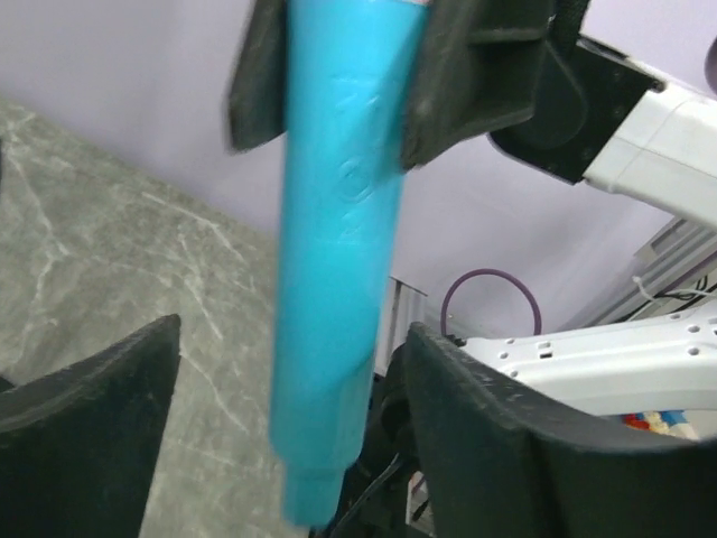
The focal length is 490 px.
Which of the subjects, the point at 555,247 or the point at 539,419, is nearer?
the point at 539,419

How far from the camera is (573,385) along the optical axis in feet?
1.14

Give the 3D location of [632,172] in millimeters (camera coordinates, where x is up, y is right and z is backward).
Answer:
(48, 136, -254)

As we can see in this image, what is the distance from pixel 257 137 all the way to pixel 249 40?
2.2 cm

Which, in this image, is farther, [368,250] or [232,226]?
[232,226]

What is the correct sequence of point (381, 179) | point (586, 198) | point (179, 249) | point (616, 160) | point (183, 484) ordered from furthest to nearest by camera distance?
point (586, 198)
point (179, 249)
point (183, 484)
point (616, 160)
point (381, 179)

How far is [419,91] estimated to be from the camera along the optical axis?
10.1cm

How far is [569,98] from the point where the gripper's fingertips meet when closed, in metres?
0.17

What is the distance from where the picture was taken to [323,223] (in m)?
0.12

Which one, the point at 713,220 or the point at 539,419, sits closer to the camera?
the point at 539,419

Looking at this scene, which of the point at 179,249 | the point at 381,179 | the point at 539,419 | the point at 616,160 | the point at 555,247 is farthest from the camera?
the point at 555,247

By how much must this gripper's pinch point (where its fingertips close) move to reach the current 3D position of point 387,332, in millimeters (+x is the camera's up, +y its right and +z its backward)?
(-63, 56, -480)

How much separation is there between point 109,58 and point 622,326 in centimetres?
61.3

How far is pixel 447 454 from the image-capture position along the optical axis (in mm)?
106

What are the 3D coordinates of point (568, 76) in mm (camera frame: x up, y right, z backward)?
(83, 91, -219)

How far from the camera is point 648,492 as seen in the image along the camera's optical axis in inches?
1.98

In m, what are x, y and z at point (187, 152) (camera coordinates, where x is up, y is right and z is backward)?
(0.154, -0.227, -0.625)

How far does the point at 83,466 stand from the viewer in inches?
3.23

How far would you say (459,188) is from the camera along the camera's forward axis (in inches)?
24.37

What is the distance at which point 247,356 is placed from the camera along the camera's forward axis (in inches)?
19.27

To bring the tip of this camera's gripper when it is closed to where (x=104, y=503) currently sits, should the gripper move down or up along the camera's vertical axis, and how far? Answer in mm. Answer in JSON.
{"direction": "down", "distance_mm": 28}

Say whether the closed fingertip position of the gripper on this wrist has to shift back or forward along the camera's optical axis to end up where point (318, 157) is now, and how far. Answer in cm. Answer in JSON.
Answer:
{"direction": "back", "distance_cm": 3.0}

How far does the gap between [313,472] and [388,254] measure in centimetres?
7.4

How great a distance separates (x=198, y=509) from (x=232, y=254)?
30.0 centimetres

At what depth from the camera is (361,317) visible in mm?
135

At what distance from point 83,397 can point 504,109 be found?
0.441 feet

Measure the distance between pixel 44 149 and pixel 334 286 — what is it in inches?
22.71
